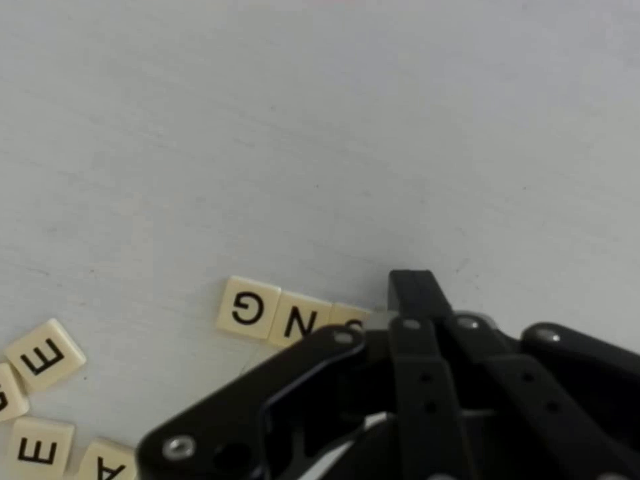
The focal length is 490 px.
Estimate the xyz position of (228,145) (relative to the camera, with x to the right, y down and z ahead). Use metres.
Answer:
(-0.031, -0.032, 0.166)

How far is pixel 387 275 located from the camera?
178 millimetres

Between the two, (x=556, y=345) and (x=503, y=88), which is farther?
(x=503, y=88)

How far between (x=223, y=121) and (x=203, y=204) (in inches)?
1.13

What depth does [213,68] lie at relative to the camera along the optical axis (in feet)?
0.532

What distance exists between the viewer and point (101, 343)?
16.8cm

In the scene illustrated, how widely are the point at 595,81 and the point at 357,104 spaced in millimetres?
89

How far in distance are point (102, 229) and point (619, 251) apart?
19.0 cm

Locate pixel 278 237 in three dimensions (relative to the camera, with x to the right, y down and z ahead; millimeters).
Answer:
(-15, -1, 171)

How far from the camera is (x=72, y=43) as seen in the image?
0.512 ft

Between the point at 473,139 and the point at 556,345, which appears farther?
the point at 473,139

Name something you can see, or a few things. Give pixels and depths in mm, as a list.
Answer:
- black linkages (256,394): 99 mm

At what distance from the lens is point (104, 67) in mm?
158

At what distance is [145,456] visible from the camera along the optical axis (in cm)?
8.2

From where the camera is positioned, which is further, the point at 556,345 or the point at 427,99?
the point at 427,99

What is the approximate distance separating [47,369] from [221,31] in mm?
125

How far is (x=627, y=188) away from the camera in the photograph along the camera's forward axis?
0.185 meters

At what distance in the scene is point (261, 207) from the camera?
16.9cm
